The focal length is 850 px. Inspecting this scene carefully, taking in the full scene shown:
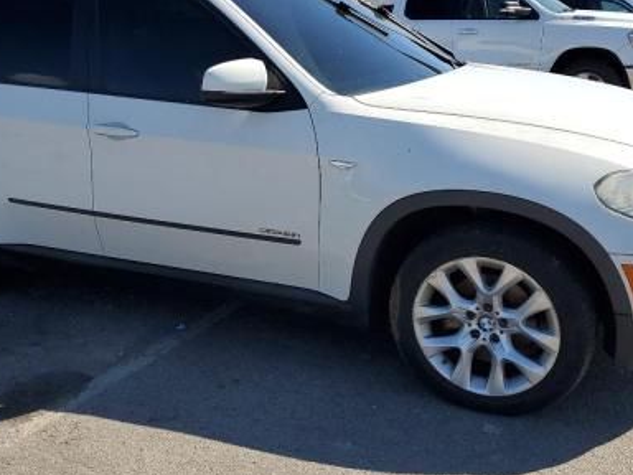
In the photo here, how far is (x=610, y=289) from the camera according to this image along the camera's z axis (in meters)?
3.21

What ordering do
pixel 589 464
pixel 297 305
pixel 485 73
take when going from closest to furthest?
pixel 589 464 → pixel 297 305 → pixel 485 73

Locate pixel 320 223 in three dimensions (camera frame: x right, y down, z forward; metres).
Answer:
(0.02, -0.06, 3.61)

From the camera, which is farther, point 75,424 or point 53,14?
point 53,14

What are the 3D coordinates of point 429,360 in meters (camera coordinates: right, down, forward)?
(0.47, 0.51, 3.59)

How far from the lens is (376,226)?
137 inches

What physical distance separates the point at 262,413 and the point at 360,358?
2.21 ft

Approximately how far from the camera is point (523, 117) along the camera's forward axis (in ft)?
11.4

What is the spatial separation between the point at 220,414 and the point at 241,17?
1.74 meters

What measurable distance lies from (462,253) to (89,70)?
6.61 feet

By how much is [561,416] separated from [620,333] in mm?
478

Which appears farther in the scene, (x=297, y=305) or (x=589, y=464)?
(x=297, y=305)

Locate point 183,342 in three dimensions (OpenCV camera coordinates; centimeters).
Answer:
(-66, 52, 428)

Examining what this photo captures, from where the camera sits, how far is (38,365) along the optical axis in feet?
13.4

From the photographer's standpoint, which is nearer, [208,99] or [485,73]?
[208,99]

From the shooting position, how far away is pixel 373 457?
3.25m

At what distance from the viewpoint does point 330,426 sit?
11.4 ft

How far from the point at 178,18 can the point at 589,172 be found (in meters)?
1.99

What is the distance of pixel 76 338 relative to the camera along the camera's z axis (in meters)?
4.36

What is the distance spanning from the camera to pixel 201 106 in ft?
12.4

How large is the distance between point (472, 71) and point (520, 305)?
1607 mm

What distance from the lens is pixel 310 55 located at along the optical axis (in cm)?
382

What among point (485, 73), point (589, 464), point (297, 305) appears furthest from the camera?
point (485, 73)
